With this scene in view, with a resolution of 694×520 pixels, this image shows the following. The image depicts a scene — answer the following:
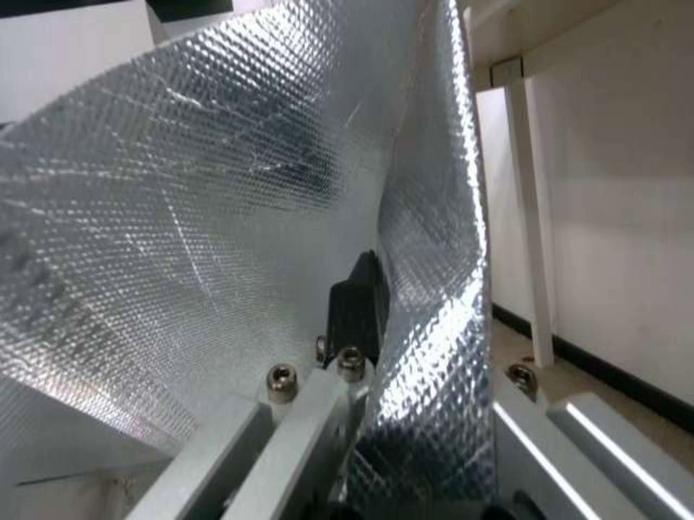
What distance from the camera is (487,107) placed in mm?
1264

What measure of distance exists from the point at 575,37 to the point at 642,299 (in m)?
0.489

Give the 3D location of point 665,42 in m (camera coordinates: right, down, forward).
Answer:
(0.633, -0.327, 0.701)

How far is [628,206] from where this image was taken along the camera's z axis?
827mm

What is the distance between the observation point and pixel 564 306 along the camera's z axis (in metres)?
1.078

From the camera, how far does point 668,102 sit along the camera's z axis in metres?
0.713

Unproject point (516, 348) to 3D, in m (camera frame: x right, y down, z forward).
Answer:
(0.577, 0.228, 1.209)

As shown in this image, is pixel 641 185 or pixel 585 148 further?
pixel 585 148

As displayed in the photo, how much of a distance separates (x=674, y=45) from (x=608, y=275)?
1.362 feet

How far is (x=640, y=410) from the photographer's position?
86.2cm

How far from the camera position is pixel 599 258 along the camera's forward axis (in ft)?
3.049

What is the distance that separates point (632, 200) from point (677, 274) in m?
0.150

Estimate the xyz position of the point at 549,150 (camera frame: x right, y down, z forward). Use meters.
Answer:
(0.589, -0.241, 1.027)

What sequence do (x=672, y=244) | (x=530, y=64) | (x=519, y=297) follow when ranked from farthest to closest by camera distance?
(x=519, y=297), (x=530, y=64), (x=672, y=244)

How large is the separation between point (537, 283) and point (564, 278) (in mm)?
94

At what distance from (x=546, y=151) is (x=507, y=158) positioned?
19.0cm

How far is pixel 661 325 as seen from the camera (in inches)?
31.63

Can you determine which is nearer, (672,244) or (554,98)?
(672,244)

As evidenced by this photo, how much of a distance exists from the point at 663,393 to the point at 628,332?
120mm

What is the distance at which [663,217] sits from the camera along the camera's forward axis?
75.8 centimetres

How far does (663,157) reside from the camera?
73.9 cm

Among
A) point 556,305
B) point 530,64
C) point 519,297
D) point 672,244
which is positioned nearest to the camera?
point 672,244

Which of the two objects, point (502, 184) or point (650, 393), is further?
point (502, 184)
